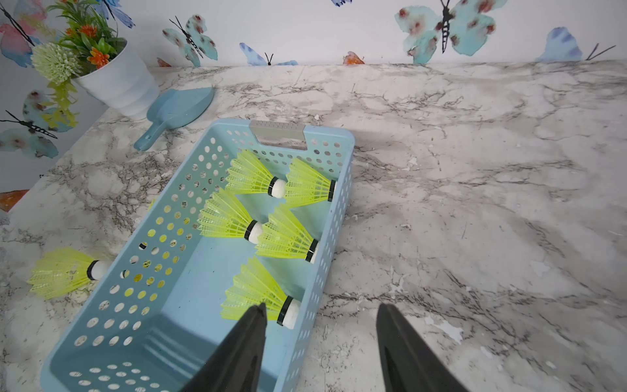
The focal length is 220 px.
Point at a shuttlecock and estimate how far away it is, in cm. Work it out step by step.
Position in the image: (66, 268)
Opposite edges: (59, 248), (76, 289)
Size in the image = sqrt((76 - 59)^2 + (289 - 248)^2) = 44 px
Actual size: about 5.8 cm
Distance from the camera = focal length * actual size / size in the image = 220 * 5.8 / 44 = 29.0 cm
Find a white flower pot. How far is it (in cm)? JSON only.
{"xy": [122, 85], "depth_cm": 44.4}
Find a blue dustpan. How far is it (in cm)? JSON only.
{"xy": [175, 115], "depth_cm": 48.2}
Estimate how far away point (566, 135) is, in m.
0.28
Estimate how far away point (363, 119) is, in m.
0.36
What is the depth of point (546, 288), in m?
0.21
